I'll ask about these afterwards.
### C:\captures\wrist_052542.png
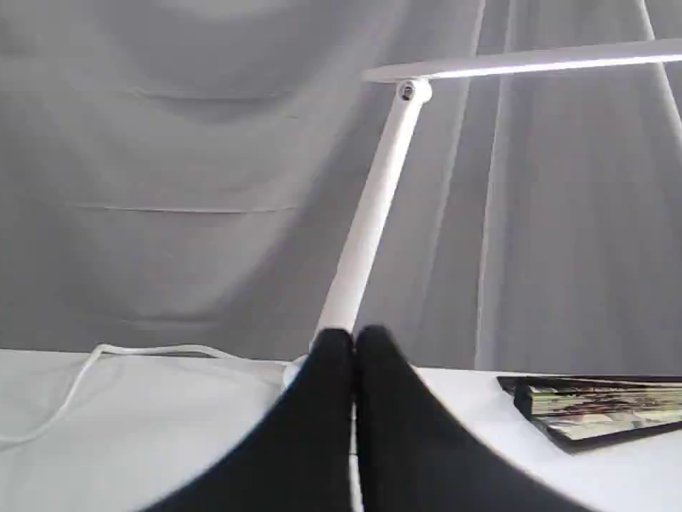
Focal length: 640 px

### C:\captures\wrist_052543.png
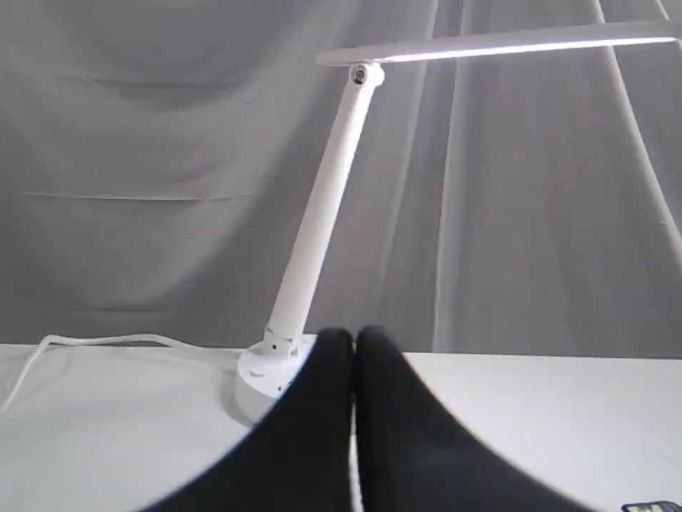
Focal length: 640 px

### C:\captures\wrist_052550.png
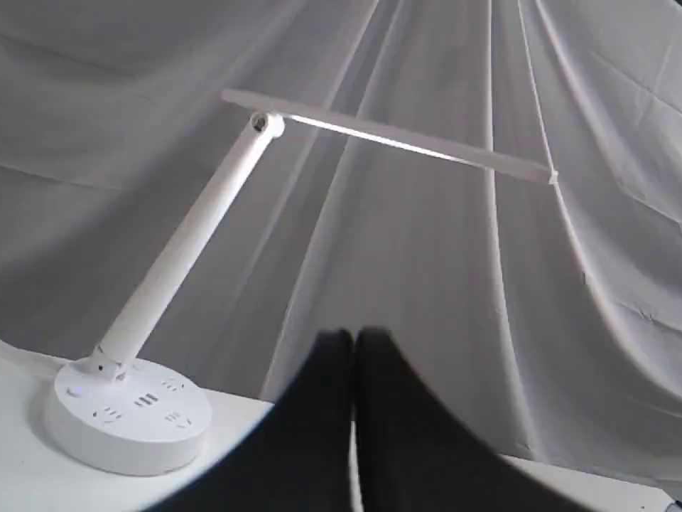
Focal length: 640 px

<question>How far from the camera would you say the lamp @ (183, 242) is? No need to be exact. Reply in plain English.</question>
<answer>The depth is 0.6 m.</answer>
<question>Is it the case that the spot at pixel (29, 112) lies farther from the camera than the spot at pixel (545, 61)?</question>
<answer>No.</answer>
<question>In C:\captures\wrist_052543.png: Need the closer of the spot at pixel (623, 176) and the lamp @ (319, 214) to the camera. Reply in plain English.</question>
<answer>It's the lamp @ (319, 214).</answer>
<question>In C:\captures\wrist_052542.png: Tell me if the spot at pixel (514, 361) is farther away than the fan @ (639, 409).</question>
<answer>Yes.</answer>
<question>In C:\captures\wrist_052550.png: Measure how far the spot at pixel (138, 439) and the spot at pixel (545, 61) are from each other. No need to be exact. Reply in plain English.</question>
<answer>1.4 m</answer>
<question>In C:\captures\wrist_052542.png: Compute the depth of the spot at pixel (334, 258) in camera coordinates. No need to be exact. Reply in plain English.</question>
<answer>Around 1.4 m.</answer>
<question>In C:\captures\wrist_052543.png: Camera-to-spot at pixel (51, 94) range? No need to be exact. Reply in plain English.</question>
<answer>1.3 m.</answer>
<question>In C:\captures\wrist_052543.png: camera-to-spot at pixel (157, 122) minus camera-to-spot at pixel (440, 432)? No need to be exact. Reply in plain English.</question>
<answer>1.2 m farther.</answer>
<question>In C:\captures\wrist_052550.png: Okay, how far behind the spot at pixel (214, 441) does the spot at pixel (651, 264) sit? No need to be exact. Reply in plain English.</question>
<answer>Roughly 1.2 m.</answer>
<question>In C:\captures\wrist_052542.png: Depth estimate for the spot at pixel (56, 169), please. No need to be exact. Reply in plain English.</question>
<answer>That's 1.3 m.</answer>
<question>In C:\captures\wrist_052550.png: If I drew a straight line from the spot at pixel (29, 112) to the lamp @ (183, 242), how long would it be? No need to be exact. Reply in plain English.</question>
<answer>That's roughly 0.8 m.</answer>
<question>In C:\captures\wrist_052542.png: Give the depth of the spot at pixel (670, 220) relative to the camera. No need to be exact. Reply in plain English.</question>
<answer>Roughly 1.4 m from the viewpoint.</answer>
